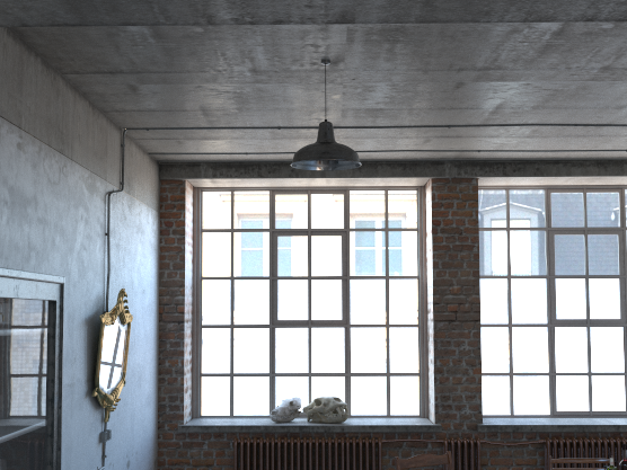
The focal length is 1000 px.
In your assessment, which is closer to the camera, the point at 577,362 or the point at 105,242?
the point at 105,242

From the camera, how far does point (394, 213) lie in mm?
12589

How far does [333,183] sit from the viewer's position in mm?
12208

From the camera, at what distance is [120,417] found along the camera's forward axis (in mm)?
9536

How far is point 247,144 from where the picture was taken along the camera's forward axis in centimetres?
1060

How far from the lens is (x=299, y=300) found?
1252cm

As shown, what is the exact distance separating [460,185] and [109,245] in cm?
463

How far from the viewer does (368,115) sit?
357 inches

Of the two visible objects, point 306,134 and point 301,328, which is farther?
point 301,328

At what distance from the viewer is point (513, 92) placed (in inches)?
322

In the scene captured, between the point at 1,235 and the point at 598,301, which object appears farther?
the point at 598,301

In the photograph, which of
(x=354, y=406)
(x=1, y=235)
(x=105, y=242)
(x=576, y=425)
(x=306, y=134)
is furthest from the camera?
(x=354, y=406)

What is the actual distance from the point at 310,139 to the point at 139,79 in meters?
2.94

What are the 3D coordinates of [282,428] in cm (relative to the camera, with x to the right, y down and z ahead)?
(-36, 223, 1153)

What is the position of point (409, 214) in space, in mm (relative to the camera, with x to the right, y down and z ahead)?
(1213, -256, 12587)

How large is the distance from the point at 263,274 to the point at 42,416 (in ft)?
25.1

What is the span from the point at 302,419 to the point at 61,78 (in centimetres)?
605

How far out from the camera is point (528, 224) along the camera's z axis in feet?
41.2

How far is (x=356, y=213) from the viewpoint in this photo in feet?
41.3

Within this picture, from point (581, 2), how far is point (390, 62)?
2.94 metres

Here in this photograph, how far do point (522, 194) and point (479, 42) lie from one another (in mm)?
6183

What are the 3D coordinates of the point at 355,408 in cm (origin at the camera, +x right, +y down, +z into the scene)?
(52, 215, 1240)

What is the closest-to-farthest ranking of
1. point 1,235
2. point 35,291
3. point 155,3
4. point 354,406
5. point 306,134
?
point 155,3, point 35,291, point 1,235, point 306,134, point 354,406
